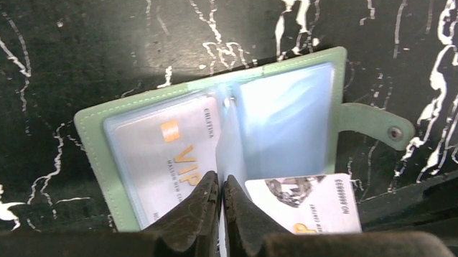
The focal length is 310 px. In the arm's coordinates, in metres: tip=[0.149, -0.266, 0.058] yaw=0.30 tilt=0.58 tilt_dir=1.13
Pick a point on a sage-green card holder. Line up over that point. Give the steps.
Sage-green card holder: at (151, 133)
Where the gripper would land: (198, 152)
Offset right in the image: about -0.024 m
Offset up in the image: about 0.017 m
Image right, in the arm's axes = (cos(yaw), sin(yaw)) = (cos(0.30), sin(0.30)) = (0.955, 0.296)
Image up, in the arm's axes = (-sin(yaw), cos(yaw)) = (-0.296, 0.955)
Move = offset right * image right + offset up * image up = -0.024 * (0.955, 0.296) + 0.017 * (-0.296, 0.955) = (-0.028, 0.009) m
New position = tip + move = (0.149, -0.266) + (-0.028, 0.009) = (0.121, -0.257) m
Distance to move = sqrt((-0.028)^2 + 0.009^2) = 0.029 m
Lined up already (within 0.02 m)? 0.029 >= 0.02, so no
